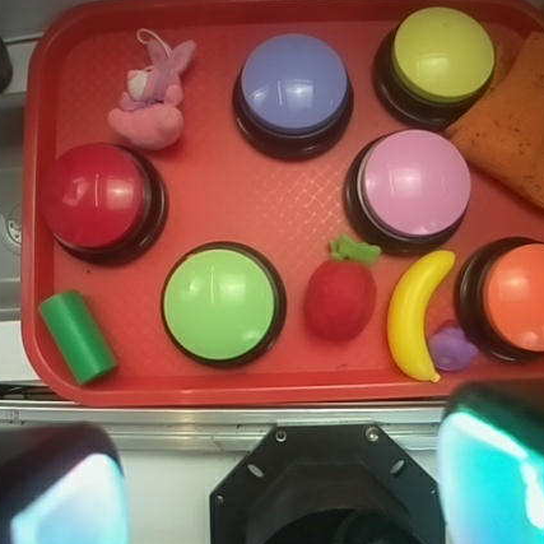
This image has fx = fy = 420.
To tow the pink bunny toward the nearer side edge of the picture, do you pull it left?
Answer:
yes
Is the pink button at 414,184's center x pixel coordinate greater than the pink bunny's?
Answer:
yes
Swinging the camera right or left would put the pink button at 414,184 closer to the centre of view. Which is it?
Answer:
right
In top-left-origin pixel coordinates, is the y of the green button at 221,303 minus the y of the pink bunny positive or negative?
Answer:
positive
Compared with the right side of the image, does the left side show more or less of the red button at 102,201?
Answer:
more
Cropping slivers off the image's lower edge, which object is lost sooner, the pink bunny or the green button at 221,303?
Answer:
the green button
